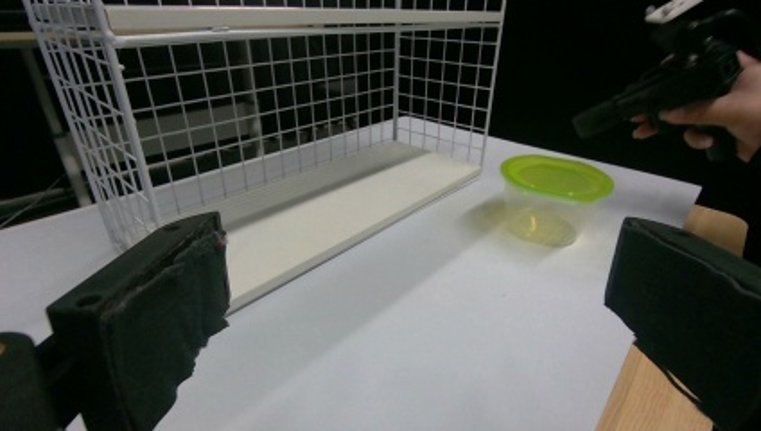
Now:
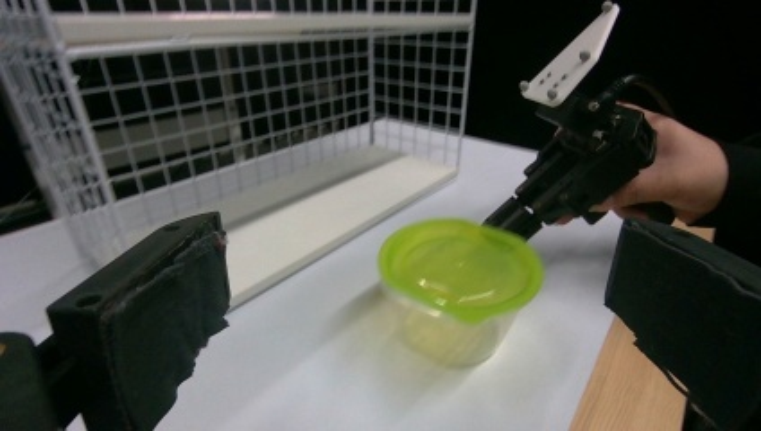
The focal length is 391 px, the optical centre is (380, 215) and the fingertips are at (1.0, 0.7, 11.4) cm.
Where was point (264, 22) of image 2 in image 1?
[296, 15]
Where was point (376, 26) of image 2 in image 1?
[404, 20]
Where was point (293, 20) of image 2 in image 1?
[323, 14]
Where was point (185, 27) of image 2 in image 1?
[224, 18]
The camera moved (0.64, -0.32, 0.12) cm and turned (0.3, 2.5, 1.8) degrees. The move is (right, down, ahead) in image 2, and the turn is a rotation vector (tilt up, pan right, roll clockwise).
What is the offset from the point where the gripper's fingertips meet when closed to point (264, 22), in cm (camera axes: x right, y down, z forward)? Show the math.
In image 1: (296, 15)
Lens distortion: small
Without the rotation = (296, 15) rotated by (-0.3, -2.5, -1.8) degrees = (272, 18)
Parallax in x = 272 − 264 = 8 px, too small to triangulate
Depth by eye ≈ 24.7 cm
Right of the camera = (x − centre x) × depth ÷ focal length = (264 − 380) × 24.7 ÷ 391 = -7.3 cm
Down from the camera = (y − centre y) × depth ÷ focal length = (22 − 215) × 24.7 ÷ 391 = -12.2 cm
From the fingertips = (right, down, depth) − fingertips = (-7.3, -12.2, 24.7) − (1.0, 0.7, 11.4) = (-8.3, -12.9, 13.3) cm
Between the fingers? no
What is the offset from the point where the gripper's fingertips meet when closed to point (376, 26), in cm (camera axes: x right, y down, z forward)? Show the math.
In image 1: (404, 20)
Lens distortion: small
Without the rotation = (404, 20) rotated by (-0.3, -2.5, -1.8) degrees = (381, 22)
Parallax in x = 381 − 376 = 5 px, too small to triangulate
Depth by eye ≈ 32.3 cm
Right of the camera ≈ -0.4 cm
Down from the camera ≈ -15.8 cm
From the fingertips = (right, down, depth) − fingertips = (-0.4, -15.8, 32.3) − (1.0, 0.7, 11.4) = (-1.4, -16.5, 20.9) cm
Between the fingers? no
